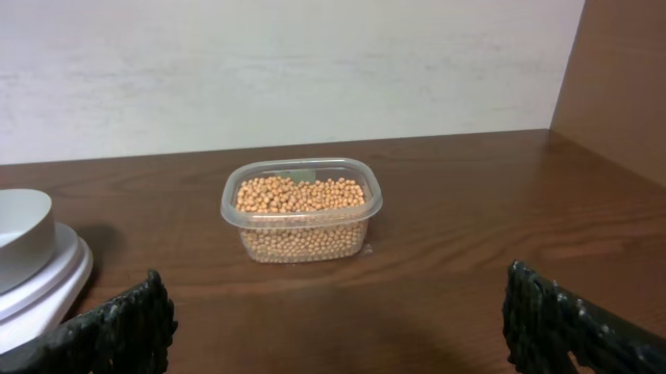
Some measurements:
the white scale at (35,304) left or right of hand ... left
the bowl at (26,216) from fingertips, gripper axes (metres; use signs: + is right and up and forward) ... -0.27, -0.08, 0.18
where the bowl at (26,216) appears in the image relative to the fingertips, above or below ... above
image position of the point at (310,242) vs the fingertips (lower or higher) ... higher
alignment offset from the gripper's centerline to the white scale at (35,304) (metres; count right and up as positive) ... -0.24, -0.13
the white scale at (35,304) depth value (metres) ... 0.28
